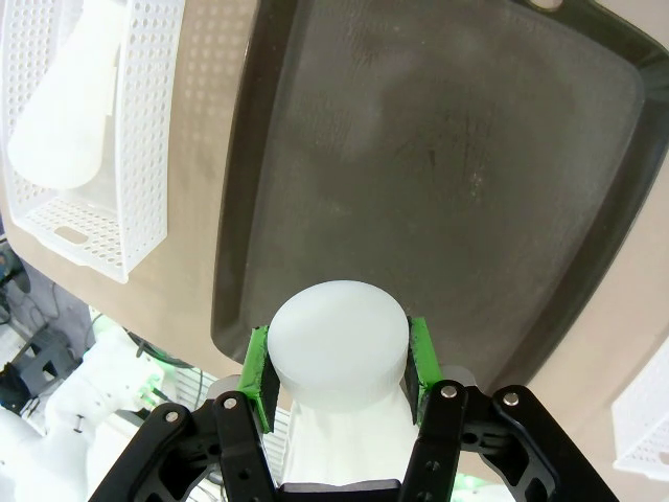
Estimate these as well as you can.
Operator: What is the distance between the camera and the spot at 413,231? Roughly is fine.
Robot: It's about 0.28 meters away.
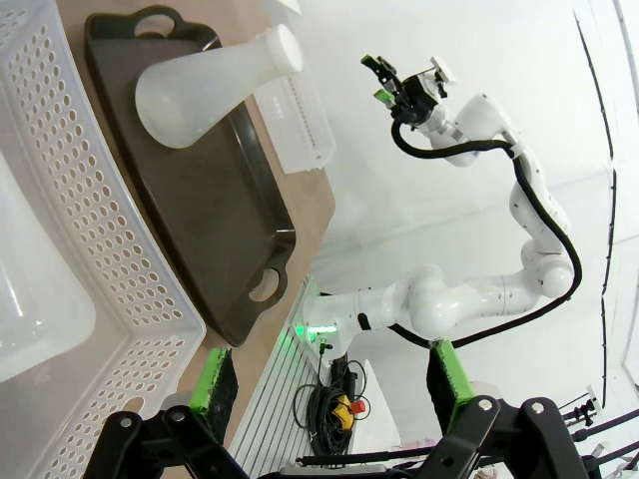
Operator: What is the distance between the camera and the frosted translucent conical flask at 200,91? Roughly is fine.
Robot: It's about 0.32 meters away.
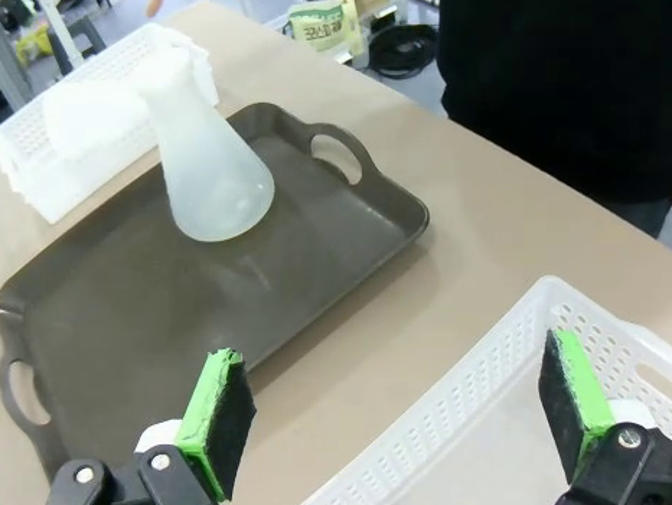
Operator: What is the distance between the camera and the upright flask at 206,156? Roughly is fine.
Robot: It's about 0.43 meters away.
